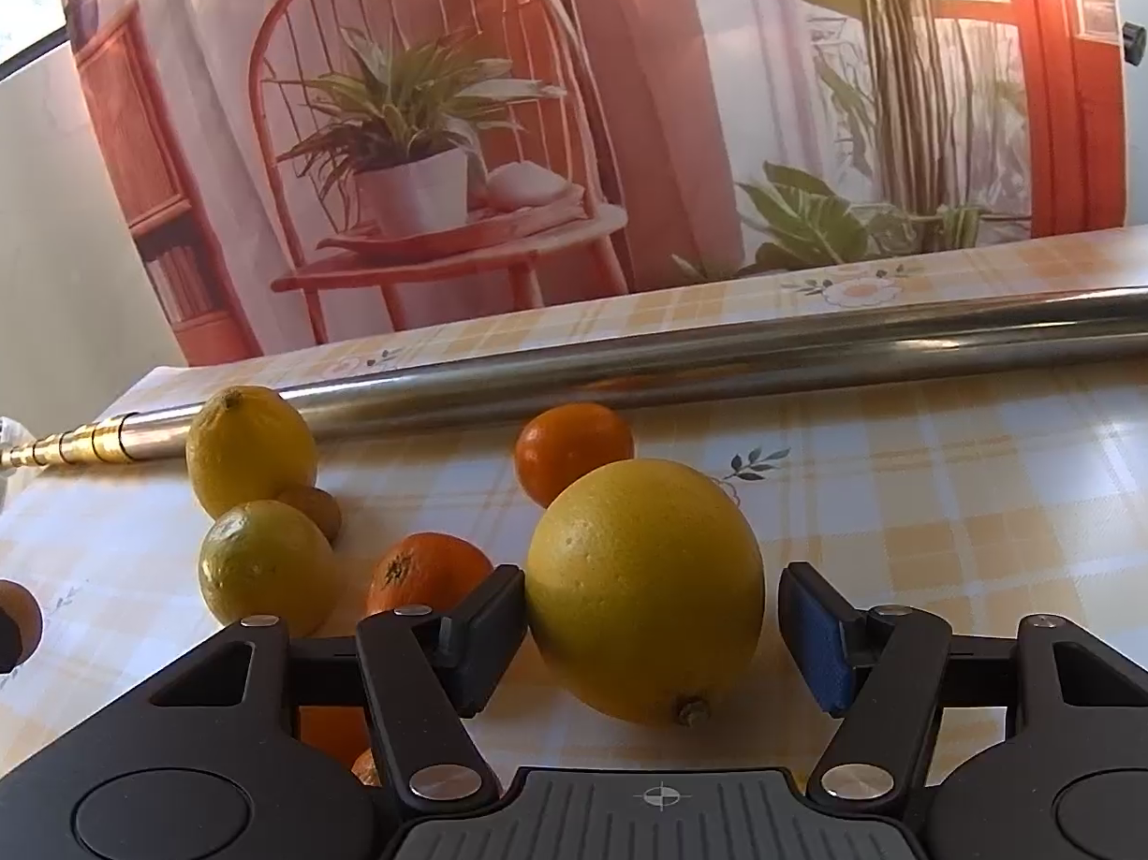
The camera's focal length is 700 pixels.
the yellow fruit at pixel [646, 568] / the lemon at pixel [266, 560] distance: 136 millimetres.
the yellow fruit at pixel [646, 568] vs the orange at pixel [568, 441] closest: The yellow fruit.
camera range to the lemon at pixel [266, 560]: 187 millimetres.
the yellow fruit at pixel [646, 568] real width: 44 millimetres.
